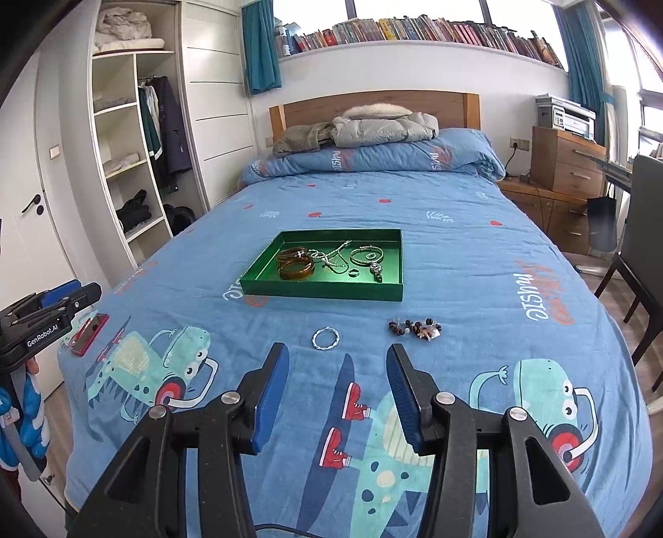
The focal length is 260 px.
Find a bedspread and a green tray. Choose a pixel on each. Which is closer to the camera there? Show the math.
Bedspread: at (476, 248), depth ≈ 53.4 cm
Green tray: at (373, 293), depth ≈ 41.4 cm
Depths: 41.4 < 53.4
Answer: green tray
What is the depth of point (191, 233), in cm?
87.3
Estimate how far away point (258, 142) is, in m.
1.889
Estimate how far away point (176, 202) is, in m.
1.534
